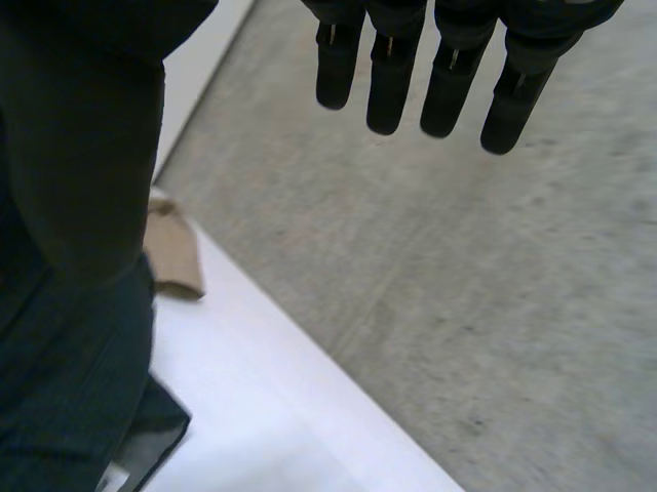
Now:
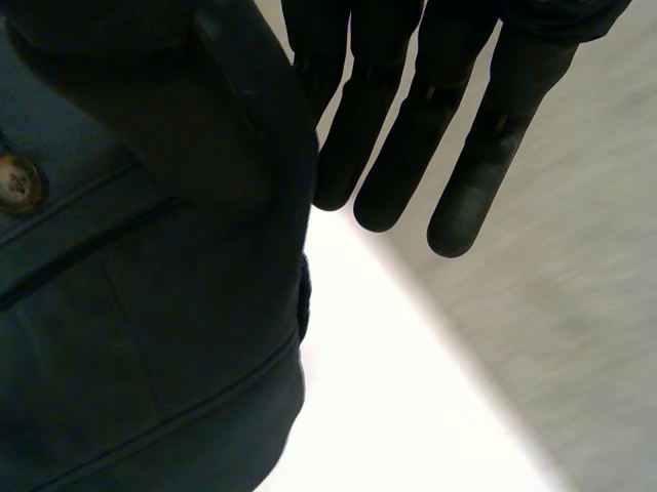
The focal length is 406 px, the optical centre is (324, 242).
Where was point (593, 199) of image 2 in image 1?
[652, 310]
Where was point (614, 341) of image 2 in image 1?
out of view
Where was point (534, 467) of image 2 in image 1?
out of view
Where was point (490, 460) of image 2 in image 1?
out of view
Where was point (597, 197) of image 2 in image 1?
[656, 307]
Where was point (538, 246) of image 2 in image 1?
[606, 377]
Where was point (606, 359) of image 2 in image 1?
out of view
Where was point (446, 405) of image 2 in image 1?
out of view
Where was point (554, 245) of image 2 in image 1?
[626, 373]
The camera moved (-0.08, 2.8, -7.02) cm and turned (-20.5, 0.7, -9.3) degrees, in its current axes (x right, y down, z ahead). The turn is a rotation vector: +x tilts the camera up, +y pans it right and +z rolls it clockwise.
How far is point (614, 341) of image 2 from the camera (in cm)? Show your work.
Match in image 1: out of view, so can't triangulate
Estimated depth ≈ 52.8 cm
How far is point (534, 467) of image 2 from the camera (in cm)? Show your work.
Match in image 1: out of view, so can't triangulate
Estimated depth ≈ 58.9 cm
